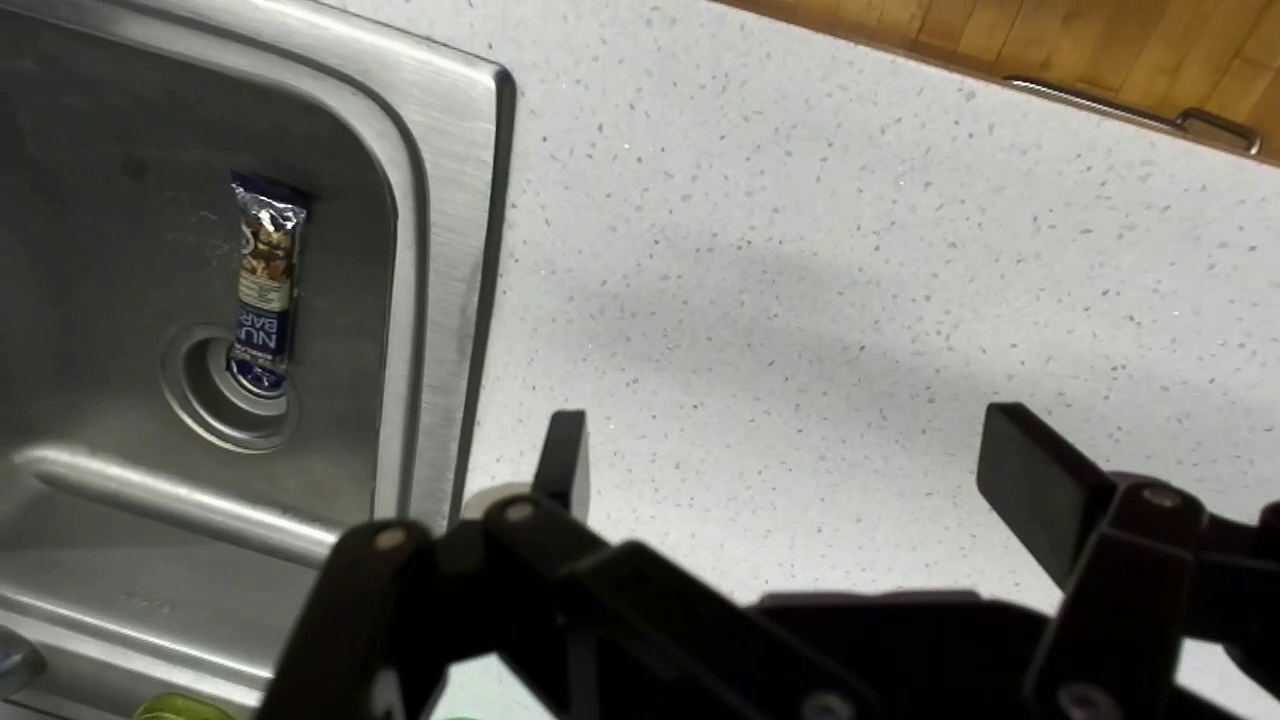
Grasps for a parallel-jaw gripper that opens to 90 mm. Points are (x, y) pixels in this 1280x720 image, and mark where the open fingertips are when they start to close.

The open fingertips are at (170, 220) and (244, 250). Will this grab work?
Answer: No

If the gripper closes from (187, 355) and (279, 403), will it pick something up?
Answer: No

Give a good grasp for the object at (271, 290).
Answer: [[236, 276], [307, 299]]

